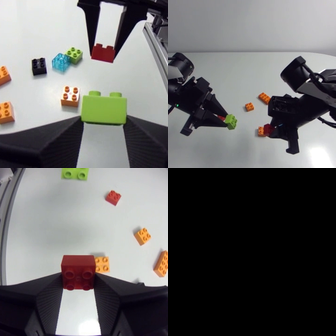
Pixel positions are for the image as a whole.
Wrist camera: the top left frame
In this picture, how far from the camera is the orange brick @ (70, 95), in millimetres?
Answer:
about 271 millimetres
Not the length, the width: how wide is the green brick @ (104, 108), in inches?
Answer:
about 0.8 inches
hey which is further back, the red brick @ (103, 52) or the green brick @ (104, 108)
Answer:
the red brick
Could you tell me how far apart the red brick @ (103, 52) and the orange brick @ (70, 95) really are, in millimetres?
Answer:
about 108 millimetres
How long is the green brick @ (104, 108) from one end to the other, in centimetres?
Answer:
about 3.3 centimetres
